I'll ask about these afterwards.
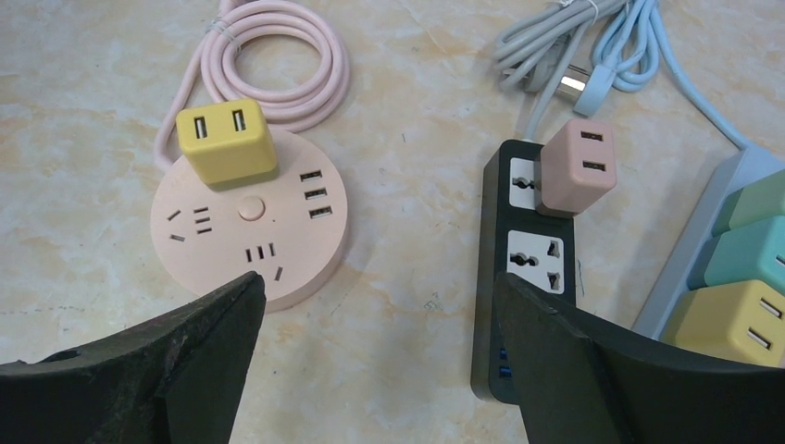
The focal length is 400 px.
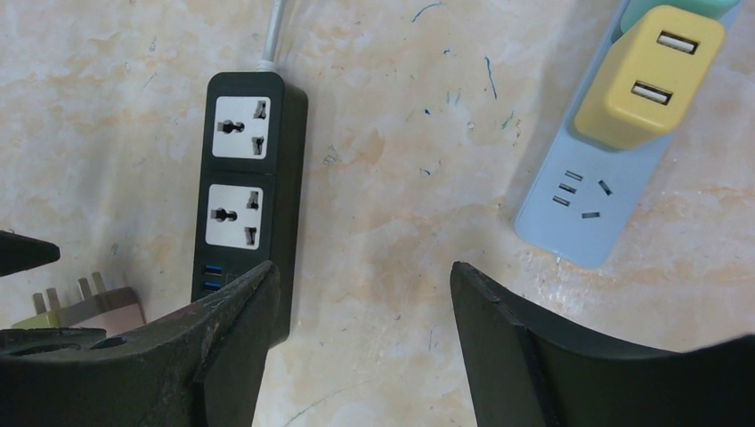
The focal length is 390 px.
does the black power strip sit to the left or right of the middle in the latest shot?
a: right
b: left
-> b
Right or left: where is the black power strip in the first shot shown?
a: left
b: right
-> b
